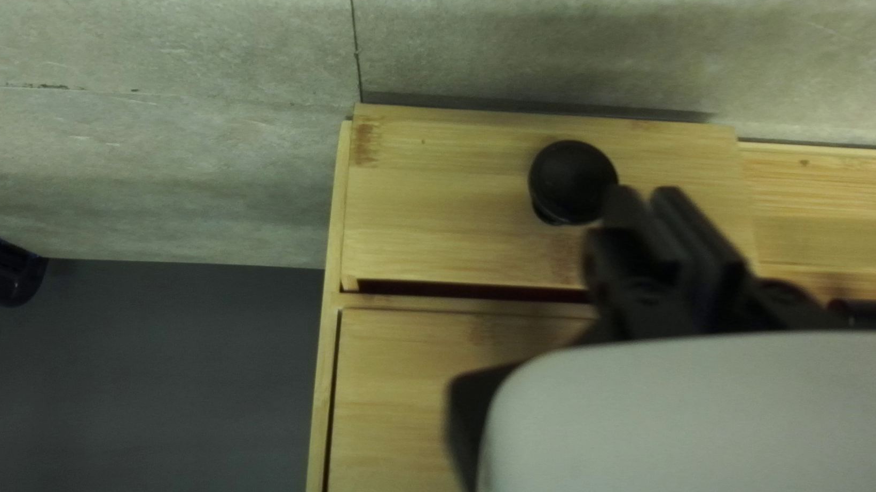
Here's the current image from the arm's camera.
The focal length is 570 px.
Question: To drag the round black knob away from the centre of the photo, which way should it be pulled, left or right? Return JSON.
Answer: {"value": "right"}

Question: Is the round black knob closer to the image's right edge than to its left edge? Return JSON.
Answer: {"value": "yes"}

